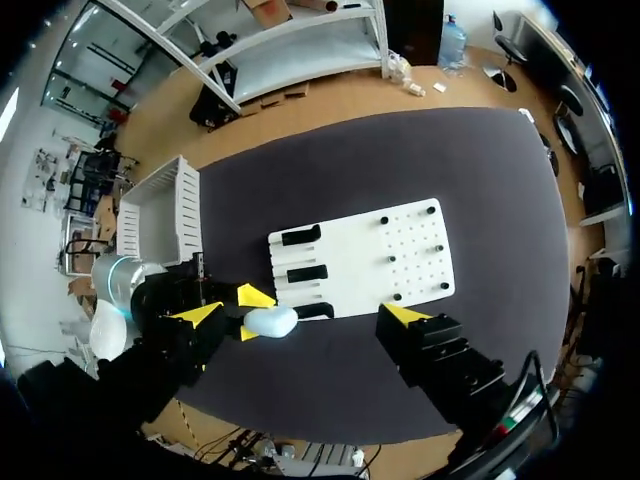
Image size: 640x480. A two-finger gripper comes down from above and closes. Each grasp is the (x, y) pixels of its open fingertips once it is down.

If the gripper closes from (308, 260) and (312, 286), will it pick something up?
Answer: Yes

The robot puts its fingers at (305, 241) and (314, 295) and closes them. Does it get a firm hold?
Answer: No

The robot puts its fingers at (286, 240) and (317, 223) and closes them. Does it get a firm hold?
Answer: No

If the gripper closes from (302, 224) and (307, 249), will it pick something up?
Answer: Yes

